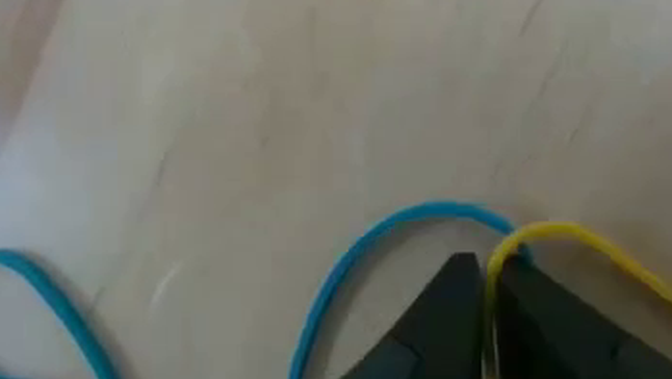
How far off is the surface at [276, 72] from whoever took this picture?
That's 11.8 centimetres.
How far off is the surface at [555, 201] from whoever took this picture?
That's 10.2 centimetres.
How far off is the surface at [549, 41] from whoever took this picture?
That's 10.0 centimetres.
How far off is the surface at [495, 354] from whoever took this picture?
That's 9.9 centimetres.
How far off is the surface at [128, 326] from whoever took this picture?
That's 13.2 centimetres.
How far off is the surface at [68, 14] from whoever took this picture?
That's 13.2 centimetres.
